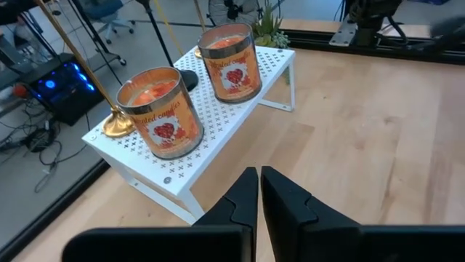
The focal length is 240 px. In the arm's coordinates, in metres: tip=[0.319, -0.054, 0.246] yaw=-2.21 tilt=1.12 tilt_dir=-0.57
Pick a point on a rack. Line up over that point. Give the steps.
Rack: pixel (219, 138)
Going straight down, the gripper lands: below the picture
Gap right in the picture: about -0.050 m
Gap up in the picture: about 0.144 m
Picture right, in the arm's axes = (cos(yaw), sin(yaw)) = (cos(-2.21), sin(-2.21)) = (-0.597, -0.803)
Picture up, in the arm's axes = (-sin(yaw), cos(yaw)) = (0.803, -0.597)
Move = gap right * picture right + gap up * picture up = -0.050 * (-0.597, -0.803) + 0.144 * (0.803, -0.597) = (0.145, -0.046) m
New position = tip + move = (0.319, -0.054) + (0.145, -0.046) = (0.464, -0.100) m
Length of the move = sqrt(0.145^2 + (-0.046)^2) = 0.152 m
Lined up to begin with (within 0.02 m)? 0.152 >= 0.02, so no
